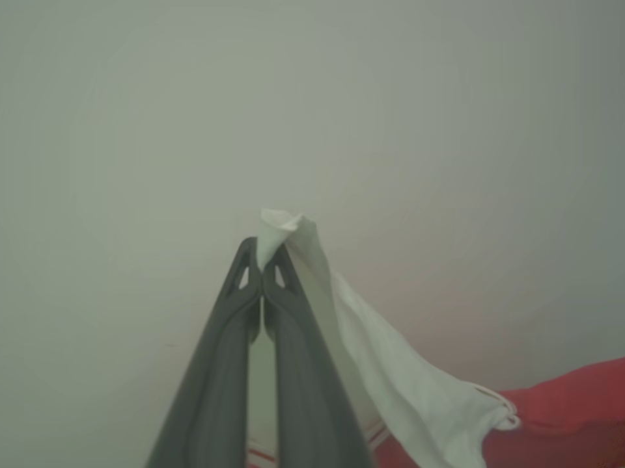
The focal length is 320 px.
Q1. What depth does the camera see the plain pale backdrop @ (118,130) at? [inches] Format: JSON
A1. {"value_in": 10.0}

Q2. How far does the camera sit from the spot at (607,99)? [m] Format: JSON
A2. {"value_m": 0.349}

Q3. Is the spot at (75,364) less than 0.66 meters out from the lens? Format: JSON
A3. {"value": true}

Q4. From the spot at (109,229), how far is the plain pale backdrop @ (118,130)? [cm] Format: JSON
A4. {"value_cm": 8.8}

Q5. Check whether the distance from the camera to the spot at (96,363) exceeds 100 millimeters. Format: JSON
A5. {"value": true}

